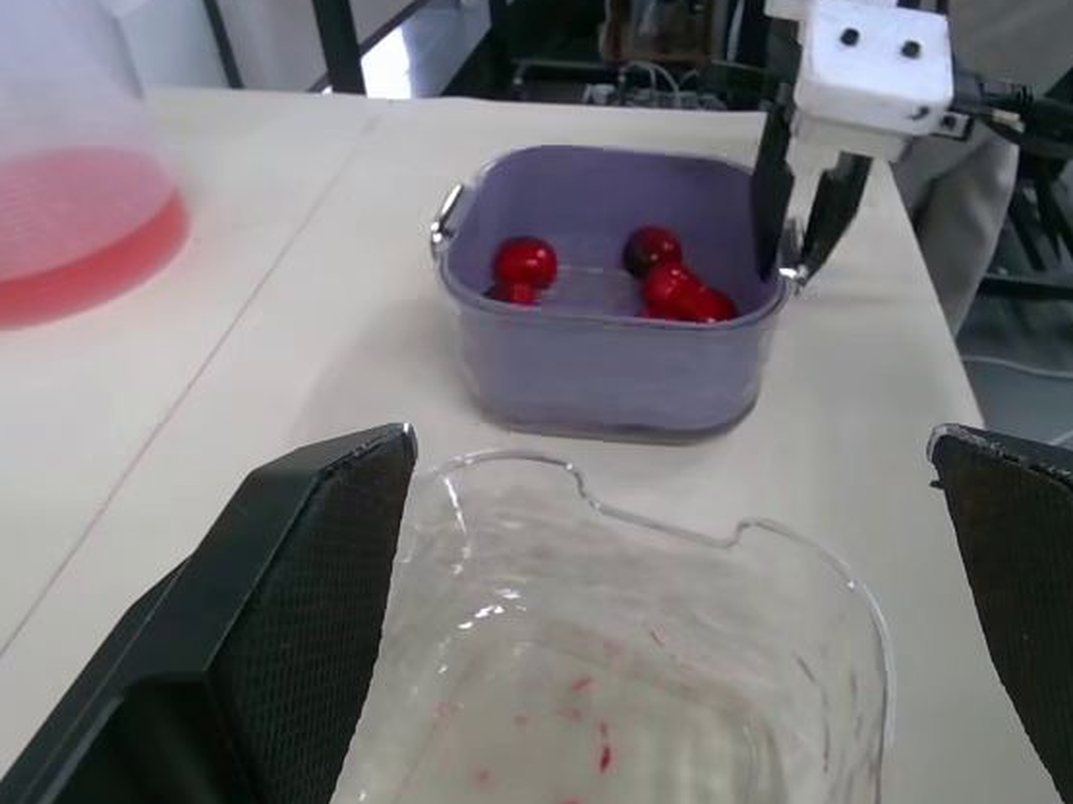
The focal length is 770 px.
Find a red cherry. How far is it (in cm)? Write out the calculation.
Pixel: (522, 258)
Opposite edges: (493, 263), (555, 263)
Apparent size = 555 - 493 = 62 px
Actual size ≈ 3.2 cm
Distance from the camera = focal length × actual size / apparent size = 770 × 3.2 / 62 = 39.7 cm
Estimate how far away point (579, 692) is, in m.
0.256
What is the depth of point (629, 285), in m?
0.413
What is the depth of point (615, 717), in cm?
24.9
